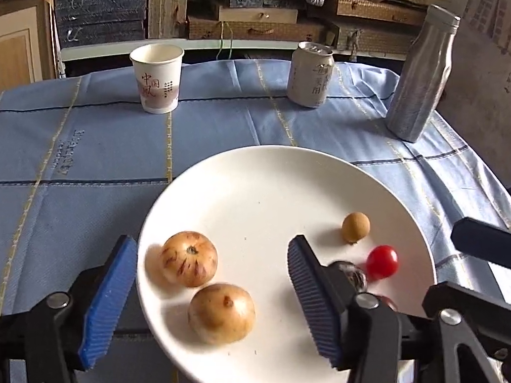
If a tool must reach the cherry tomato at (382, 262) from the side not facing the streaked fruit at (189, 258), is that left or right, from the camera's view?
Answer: right
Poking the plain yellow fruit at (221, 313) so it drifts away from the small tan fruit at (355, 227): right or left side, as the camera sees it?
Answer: right
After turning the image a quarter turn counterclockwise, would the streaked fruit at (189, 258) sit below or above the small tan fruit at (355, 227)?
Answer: below
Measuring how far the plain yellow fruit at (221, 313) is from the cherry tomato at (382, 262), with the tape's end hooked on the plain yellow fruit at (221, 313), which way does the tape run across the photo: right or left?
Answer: right
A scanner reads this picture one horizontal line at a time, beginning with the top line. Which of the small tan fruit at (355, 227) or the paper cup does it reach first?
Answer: the paper cup
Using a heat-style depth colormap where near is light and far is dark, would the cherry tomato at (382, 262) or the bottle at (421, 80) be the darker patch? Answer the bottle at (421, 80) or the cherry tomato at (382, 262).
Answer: the bottle
